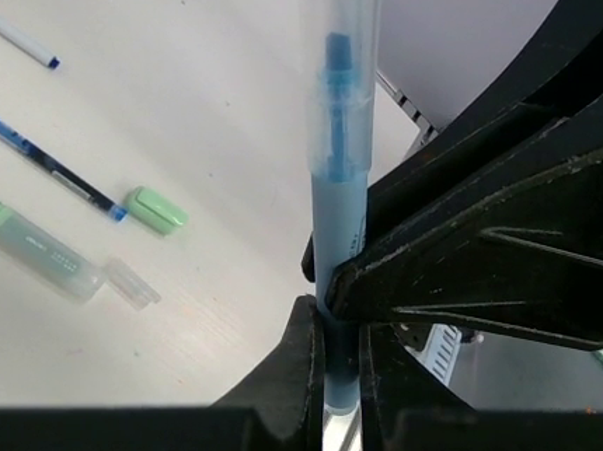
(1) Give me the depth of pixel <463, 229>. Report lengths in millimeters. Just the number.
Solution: 114
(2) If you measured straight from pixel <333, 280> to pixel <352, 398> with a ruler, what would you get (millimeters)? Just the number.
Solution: 37
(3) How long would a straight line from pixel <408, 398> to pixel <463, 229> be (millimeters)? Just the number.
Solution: 44
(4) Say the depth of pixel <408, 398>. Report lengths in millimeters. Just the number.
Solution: 84
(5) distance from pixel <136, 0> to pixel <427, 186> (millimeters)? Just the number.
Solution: 497
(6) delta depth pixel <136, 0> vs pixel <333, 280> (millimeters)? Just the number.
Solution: 426
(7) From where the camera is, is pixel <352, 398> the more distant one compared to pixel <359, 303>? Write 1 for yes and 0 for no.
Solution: 1
